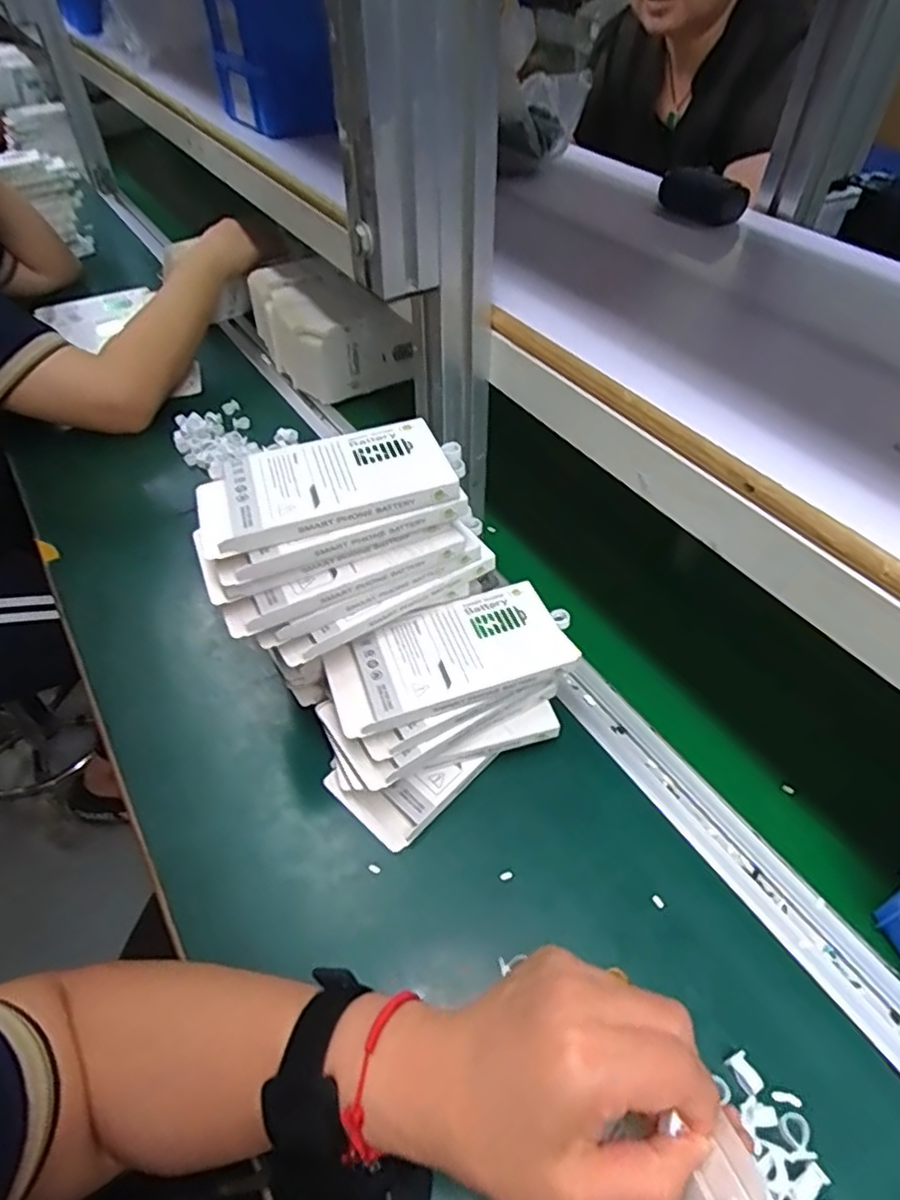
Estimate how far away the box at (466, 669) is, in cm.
43.8
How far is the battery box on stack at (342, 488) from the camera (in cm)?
40.9
